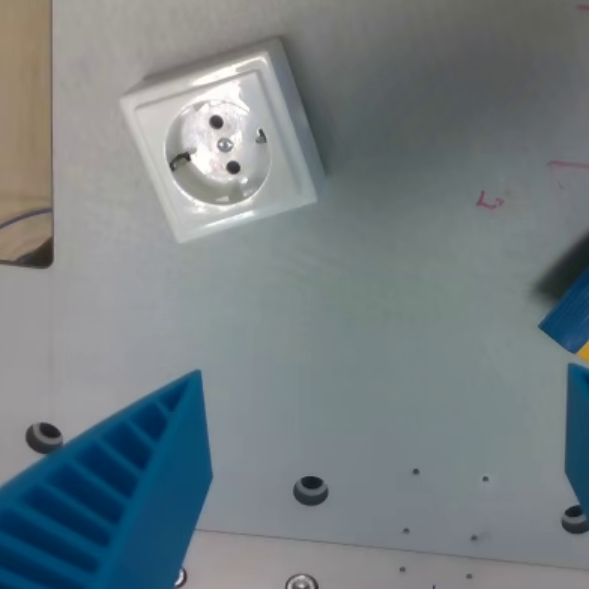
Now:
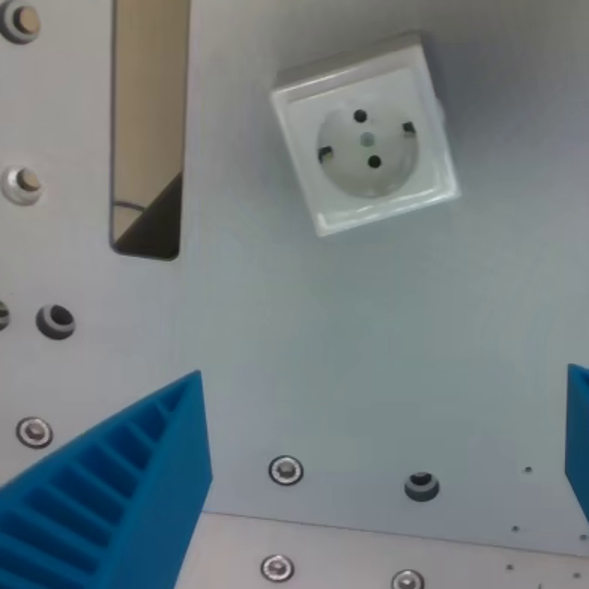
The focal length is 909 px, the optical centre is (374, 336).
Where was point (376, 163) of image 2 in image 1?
[235, 168]
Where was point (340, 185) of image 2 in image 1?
[193, 191]
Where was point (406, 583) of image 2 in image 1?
[300, 587]
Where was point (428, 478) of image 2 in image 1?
[319, 482]
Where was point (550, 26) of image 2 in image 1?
[410, 31]
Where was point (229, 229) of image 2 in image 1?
[102, 235]
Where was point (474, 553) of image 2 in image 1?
[368, 556]
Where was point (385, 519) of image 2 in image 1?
[278, 523]
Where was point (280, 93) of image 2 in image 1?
[130, 100]
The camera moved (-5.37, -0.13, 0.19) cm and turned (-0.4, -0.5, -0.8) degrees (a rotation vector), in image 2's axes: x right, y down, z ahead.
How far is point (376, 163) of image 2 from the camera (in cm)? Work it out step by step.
Same point in image 1: (235, 168)
Lens distortion: small
Without the rotation = (235, 168) rotated by (0.4, 0.5, 0.8) degrees = (245, 160)
Parallax in x = 245 − 376 = -131 px
Pixels from centre = 245 − 374 = -129 px
Depth = (focal length × move right − pixels from centre × move ahead) ÷ parallax = (909 × (-5.37) − (-129) × 0.19) ÷ (-131) = (-4881.33 − (-24.51)) ÷ (-131) = -4856.82 ÷ (-131) = 37.1 cm
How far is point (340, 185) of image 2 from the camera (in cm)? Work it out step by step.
Same point in image 1: (193, 191)
Lens distortion: small
Without the rotation = (193, 191) rotated by (0.4, 0.5, 0.8) degrees = (203, 182)
Parallax in x = 203 − 340 = -137 px
Pixels from centre = 203 − 374 = -171 px
Depth = (focal length × move right − pixels from centre × move ahead) ÷ parallax = (909 × (-5.37) − (-171) × 0.19) ÷ (-137) = (-4881.33 − (-32.49)) ÷ (-137) = -4848.84 ÷ (-137) = 35.4 cm
